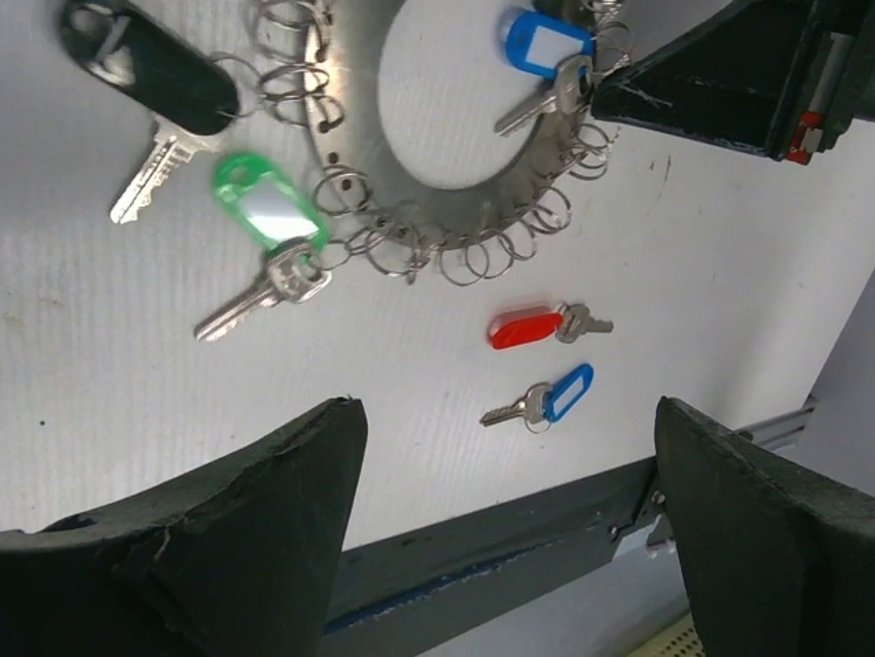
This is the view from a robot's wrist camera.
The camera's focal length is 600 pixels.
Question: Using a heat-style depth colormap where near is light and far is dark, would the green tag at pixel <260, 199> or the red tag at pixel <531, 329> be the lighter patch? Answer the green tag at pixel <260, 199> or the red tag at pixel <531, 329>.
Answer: the green tag

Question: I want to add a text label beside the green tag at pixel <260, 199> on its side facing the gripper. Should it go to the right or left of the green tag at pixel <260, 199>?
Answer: right

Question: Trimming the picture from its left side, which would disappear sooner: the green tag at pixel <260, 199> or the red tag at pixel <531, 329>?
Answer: the green tag

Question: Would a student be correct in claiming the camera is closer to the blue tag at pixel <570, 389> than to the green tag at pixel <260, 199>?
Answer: no

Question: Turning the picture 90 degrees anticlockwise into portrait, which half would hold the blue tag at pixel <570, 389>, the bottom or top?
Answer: top

